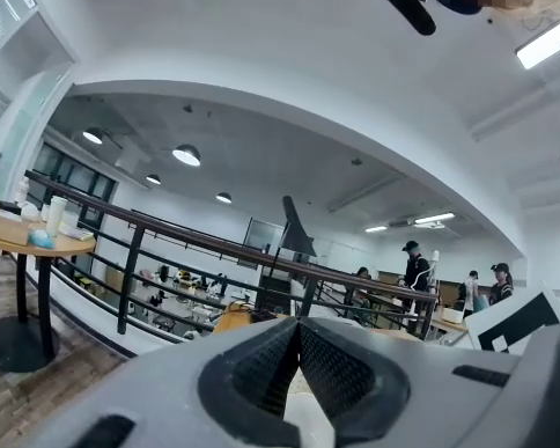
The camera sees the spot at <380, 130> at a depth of 131.9 centimeters.
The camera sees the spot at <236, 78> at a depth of 121.4 centimeters.
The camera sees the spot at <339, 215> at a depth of 619.1 centimeters.
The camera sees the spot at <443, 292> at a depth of 338.2 centimeters.
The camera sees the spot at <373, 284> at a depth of 116.7 centimeters.
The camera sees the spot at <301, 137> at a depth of 331.8 centimeters.
